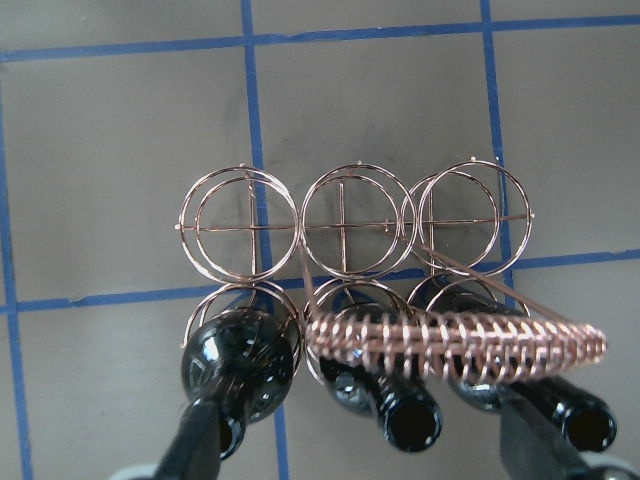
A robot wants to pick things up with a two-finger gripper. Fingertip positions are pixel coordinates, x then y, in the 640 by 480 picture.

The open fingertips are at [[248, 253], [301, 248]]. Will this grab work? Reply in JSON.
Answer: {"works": false, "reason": "finger_hits_object"}

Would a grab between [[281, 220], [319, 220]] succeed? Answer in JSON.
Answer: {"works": true}

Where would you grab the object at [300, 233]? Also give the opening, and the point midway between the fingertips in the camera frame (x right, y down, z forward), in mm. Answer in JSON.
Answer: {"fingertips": [[283, 222], [316, 223]], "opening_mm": 31, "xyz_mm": [-25, -14, 446]}

